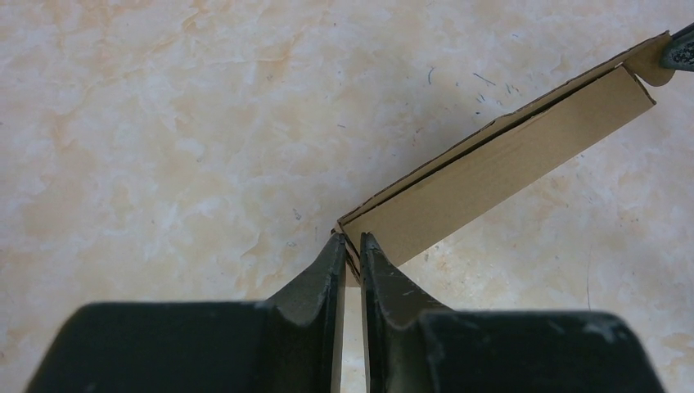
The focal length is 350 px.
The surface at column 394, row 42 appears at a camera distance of 35.2 centimeters.
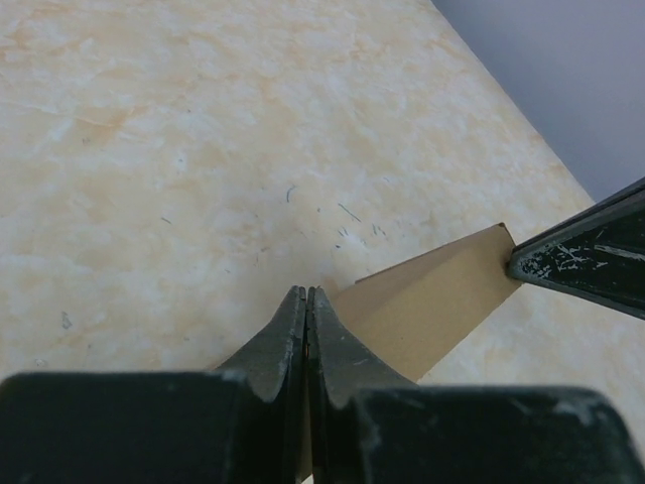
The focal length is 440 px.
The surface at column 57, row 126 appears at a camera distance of 29.8 centimeters.
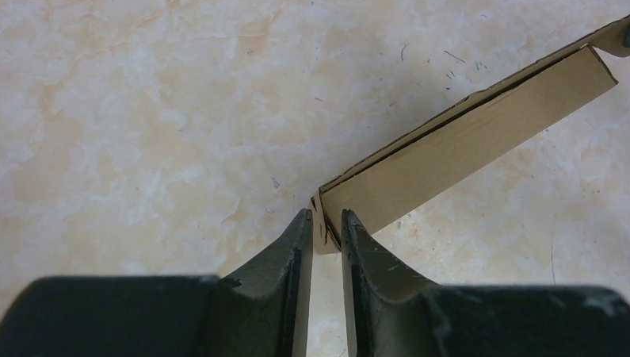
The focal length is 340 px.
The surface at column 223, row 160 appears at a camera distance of 30.9 centimeters.
